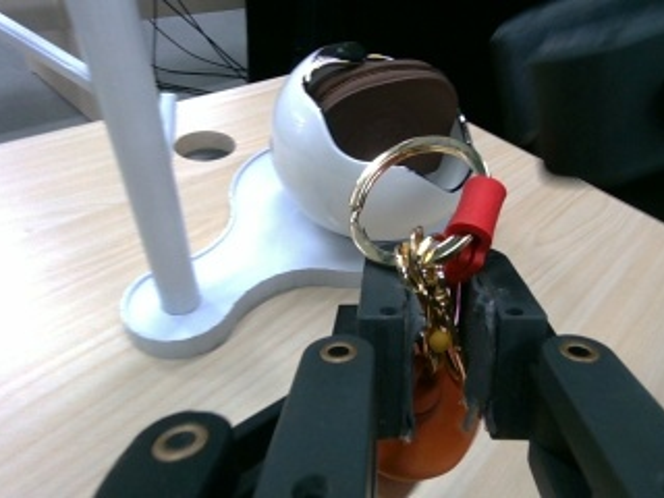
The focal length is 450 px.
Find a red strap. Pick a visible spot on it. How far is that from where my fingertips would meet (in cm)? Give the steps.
Where the fingertips would meet: pixel (436, 279), depth ≈ 11.4 cm
Red strap: pixel (474, 223), depth ≈ 9.2 cm
Ahead = object depth − fingertip depth = 9.2 − 11.4 = -2.2 cm
Right of the fingertips ≈ 0.6 cm
Down from the fingertips ≈ -1.3 cm
Straight-line distance = √(ahead² + right² + down²) = √((-2.2)² + 0.6² + (-1.3)²) = 2.6 cm
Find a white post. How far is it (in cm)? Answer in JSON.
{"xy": [106, 21], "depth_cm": 14.3}
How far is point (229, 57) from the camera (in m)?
2.01
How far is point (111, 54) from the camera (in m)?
0.15
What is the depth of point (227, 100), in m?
0.45
